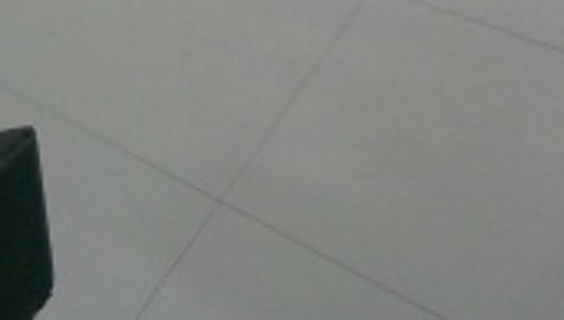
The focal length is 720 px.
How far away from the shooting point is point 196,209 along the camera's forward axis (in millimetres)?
219

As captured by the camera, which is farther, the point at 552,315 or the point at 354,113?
the point at 354,113

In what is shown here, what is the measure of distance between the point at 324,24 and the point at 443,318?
4.23 inches

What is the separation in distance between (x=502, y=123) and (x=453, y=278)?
0.167 ft

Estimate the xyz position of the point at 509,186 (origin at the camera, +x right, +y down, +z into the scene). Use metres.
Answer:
(0.065, 0.007, 0.201)

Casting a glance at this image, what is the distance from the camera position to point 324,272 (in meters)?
0.201

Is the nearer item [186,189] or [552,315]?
[552,315]

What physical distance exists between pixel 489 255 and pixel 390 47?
0.253 ft

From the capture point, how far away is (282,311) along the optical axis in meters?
0.198

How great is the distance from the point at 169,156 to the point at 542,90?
11.8 cm

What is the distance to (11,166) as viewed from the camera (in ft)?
0.279

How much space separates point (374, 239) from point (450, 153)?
35 millimetres

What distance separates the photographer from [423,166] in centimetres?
21.0

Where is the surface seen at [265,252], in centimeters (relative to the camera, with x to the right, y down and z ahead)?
(-0.4, 2.6, 20.7)

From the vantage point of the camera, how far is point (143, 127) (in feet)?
0.781

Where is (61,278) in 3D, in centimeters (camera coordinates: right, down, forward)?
(-6.4, 3.4, 21.7)

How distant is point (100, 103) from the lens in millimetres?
246

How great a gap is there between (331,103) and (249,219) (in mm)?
45

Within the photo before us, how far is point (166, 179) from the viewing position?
0.226 meters

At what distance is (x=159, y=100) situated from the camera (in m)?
0.242
